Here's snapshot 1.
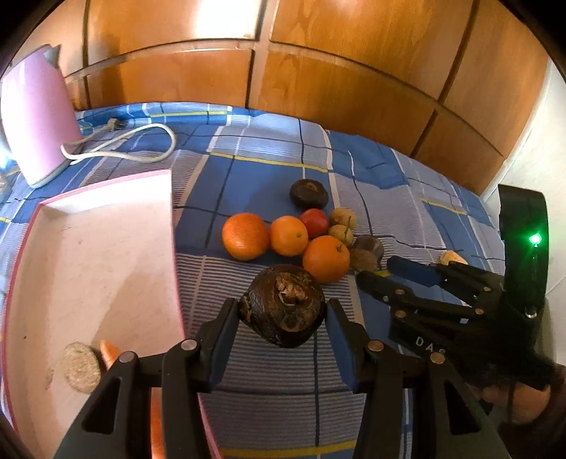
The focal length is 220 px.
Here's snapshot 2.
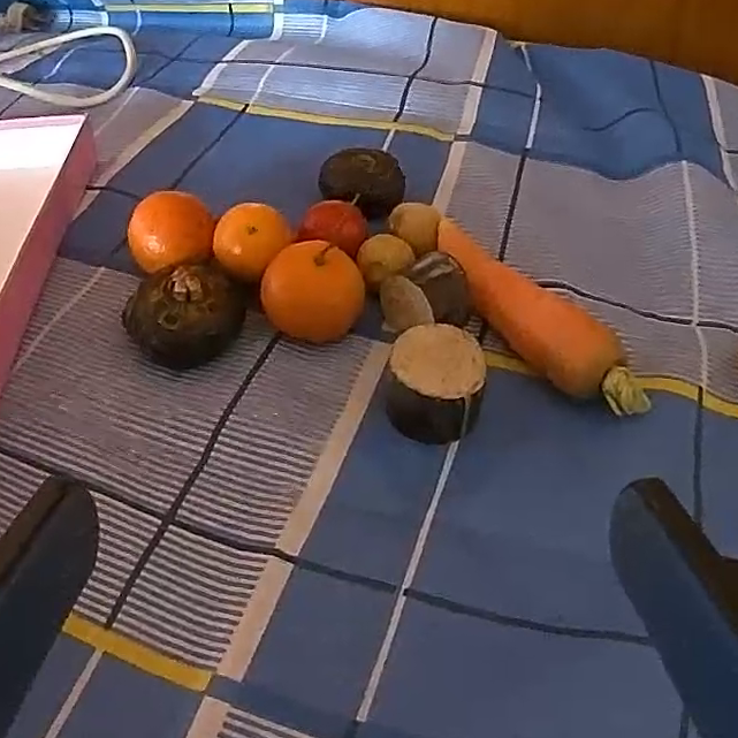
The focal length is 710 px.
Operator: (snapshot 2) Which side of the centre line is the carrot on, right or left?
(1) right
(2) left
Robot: 1
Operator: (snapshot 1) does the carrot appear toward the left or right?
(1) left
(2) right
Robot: 1
